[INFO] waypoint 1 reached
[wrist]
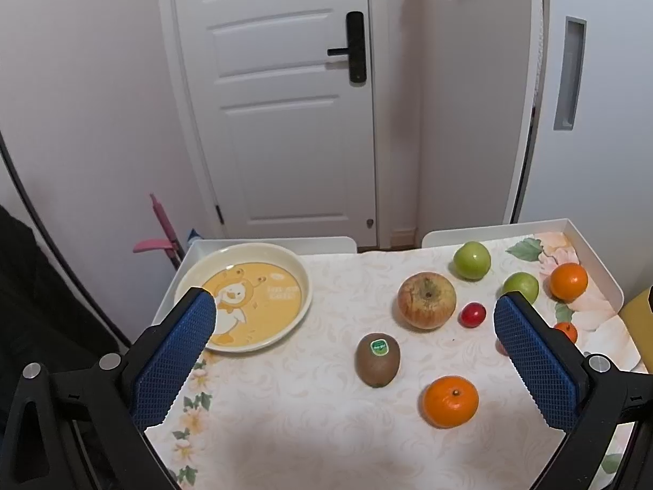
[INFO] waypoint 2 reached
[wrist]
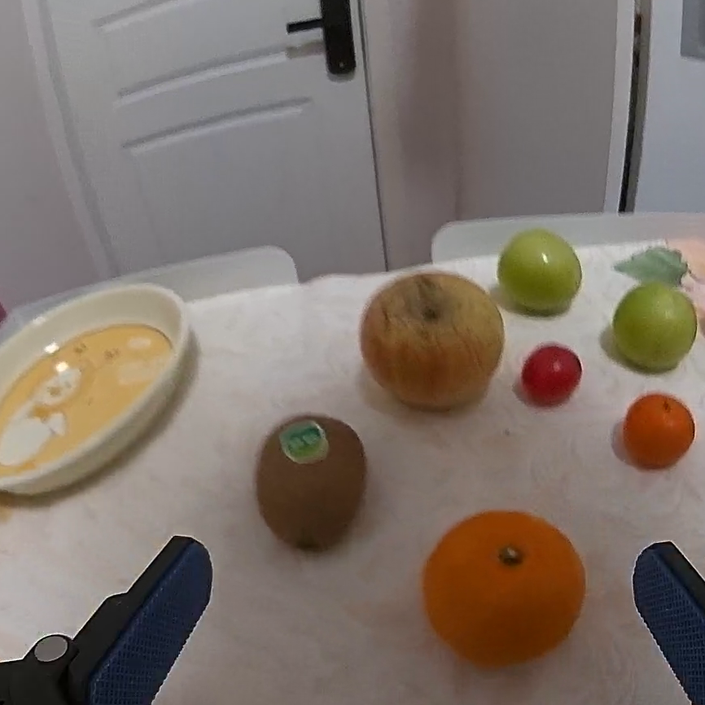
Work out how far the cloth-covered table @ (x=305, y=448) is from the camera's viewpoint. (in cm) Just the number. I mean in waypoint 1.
25.8
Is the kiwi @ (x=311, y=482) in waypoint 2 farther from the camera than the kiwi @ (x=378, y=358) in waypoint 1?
No.
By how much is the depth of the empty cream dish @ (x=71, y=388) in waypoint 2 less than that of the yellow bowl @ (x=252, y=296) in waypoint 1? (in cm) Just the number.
14.8
